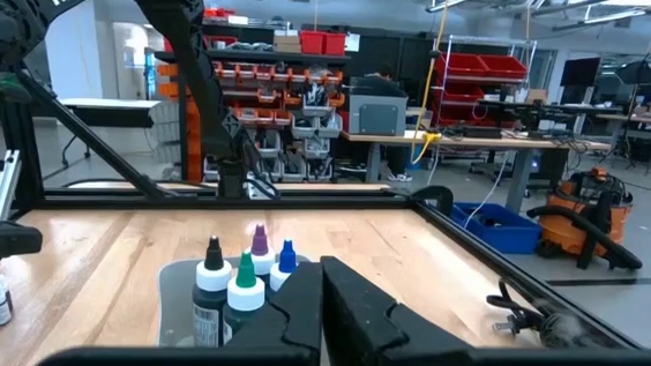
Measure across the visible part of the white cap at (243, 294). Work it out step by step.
Real size ≈ 2.5 cm
Edge pixels: (227, 294), (263, 296)
Size in pixels = sqrt((263 - 227)^2 + (296 - 294)^2) = 36 px
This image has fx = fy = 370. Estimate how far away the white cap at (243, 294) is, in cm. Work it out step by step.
Depth = focal length * real size / size in pixels = 370 * 2.5 / 36 = 25.7 cm
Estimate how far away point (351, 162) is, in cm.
271.7
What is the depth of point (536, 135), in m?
2.737
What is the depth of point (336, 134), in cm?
222.5
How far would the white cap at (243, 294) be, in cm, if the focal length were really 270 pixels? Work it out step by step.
Depth = focal length * real size / size in pixels = 270 * 2.5 / 36 = 18.8 cm
